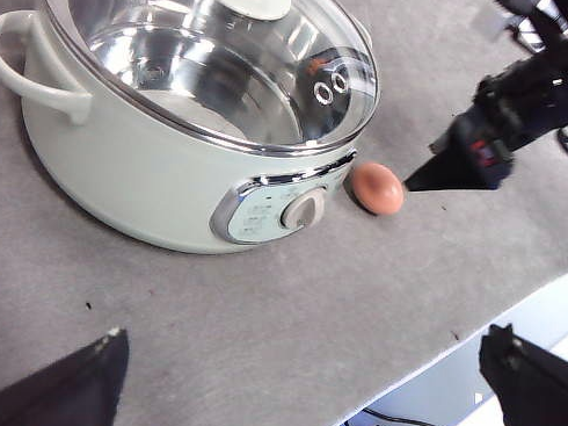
Q: lateral offset of the reddish-brown egg from the end effector's fingertips. Answer: right by 70 mm
Report the depth value at the reddish-brown egg. Answer: about 524 mm
Still short of the lid after the jaws advance 200 mm straight ahead? Answer: yep
